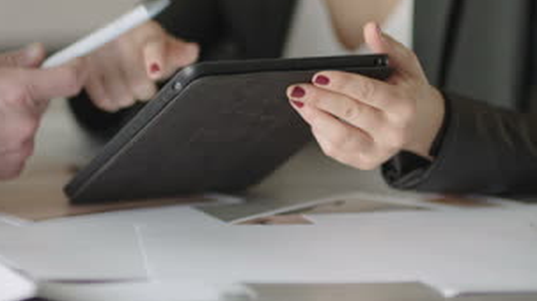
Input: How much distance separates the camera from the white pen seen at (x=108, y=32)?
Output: 1.078 metres
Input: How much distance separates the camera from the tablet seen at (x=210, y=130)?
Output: 1.023 metres
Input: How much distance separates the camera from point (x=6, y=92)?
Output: 1.106 metres
